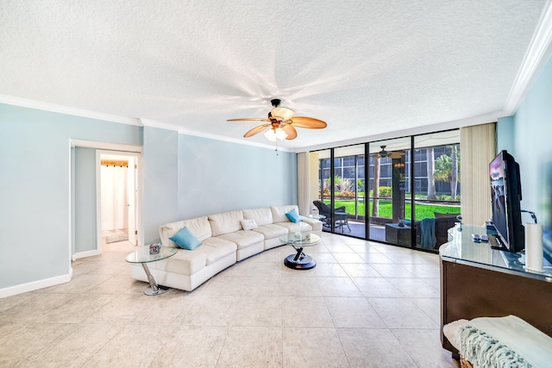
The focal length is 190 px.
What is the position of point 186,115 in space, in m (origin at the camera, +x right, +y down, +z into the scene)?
(-1.50, -1.16, 3.26)

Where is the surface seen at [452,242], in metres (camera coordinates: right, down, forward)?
(1.83, 0.61, 2.01)

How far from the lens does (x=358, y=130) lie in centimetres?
426

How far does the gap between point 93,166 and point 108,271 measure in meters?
2.28

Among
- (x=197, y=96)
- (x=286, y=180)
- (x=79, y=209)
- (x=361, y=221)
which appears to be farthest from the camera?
(x=286, y=180)

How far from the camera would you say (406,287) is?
277 cm

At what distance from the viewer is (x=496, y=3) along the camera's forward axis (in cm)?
124

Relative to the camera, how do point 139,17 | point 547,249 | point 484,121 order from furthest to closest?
point 484,121 > point 547,249 > point 139,17

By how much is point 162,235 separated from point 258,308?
1.97m

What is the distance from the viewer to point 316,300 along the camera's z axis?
8.14 feet

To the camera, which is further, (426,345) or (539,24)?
(426,345)

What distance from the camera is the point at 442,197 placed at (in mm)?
4082

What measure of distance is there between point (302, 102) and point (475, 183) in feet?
11.2

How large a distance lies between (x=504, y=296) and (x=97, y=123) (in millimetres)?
5226

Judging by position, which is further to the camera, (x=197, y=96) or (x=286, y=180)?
(x=286, y=180)

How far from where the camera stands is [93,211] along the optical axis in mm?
4129

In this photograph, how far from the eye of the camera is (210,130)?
420cm

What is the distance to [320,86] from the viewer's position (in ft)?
7.50

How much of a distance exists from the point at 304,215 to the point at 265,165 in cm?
204

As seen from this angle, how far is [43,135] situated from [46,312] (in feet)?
7.79

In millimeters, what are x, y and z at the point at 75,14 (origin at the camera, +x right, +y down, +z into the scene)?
(-1367, -1158, 1322)

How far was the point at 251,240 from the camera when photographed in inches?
151

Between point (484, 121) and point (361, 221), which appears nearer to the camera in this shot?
point (484, 121)
